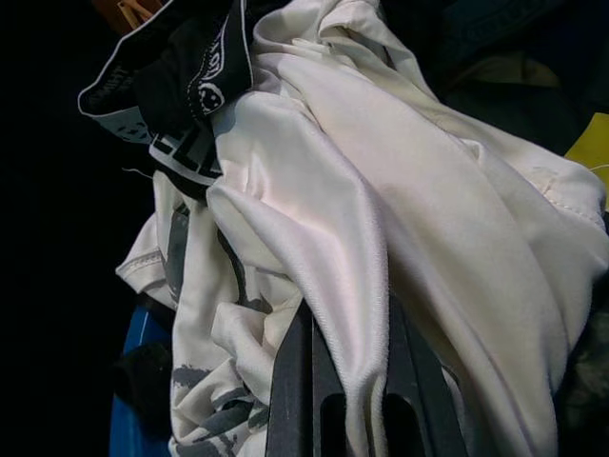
Input: What depth would a depth sensor at the camera report for the white garment @ column 382, row 286 in cm? Reply in plain English.
Output: That's 7.9 centimeters.
Input: What depth would a depth sensor at the camera report for the white shirt @ column 399, row 247 in cm? Reply in plain English.
Output: That's 10.3 centimeters.
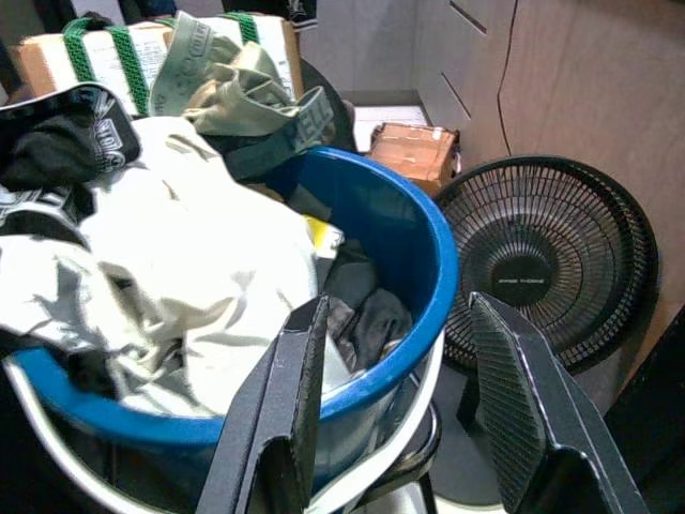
Input: What depth would a depth sensor at the camera report for the spot at column 512, row 336 in cm? Reply in plain English.
Output: That's 8.7 centimeters.
Input: What depth would a depth sensor at the camera report for the white garment @ column 203, row 278 in cm? Reply in plain English.
Output: That's 24.1 centimeters.
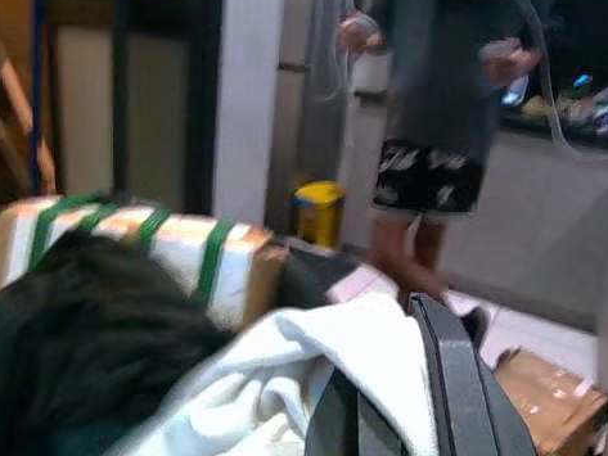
Input: What depth would a depth sensor at the camera report for the spot at column 599, row 415 in cm? Reply in plain English.
Output: That's 105.2 centimeters.
Input: What depth would a depth sensor at the camera report for the spot at column 604, row 394 in cm? Reply in plain English.
Output: That's 108.1 centimeters.
